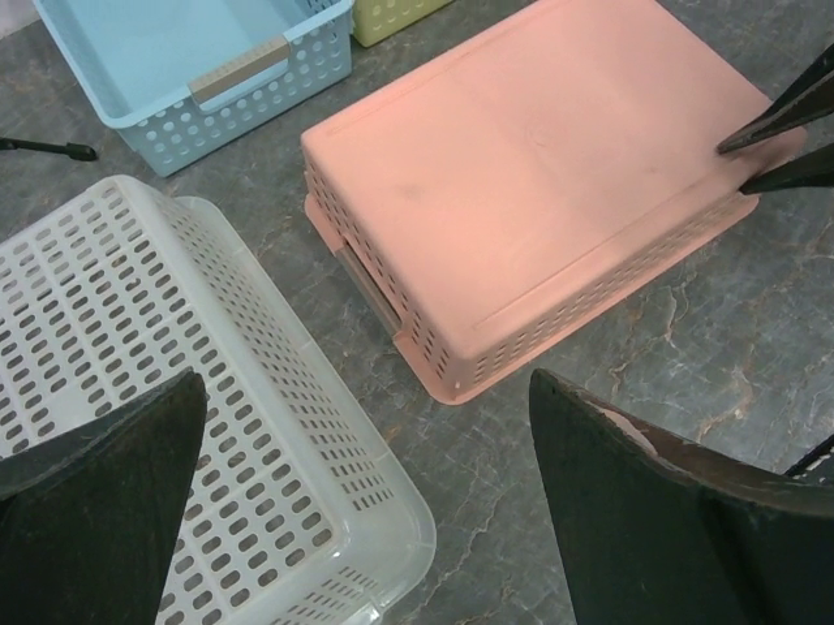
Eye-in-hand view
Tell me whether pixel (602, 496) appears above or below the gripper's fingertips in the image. below
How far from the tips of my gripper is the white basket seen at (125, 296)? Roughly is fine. 9 inches
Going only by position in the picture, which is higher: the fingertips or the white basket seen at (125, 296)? the white basket seen at (125, 296)
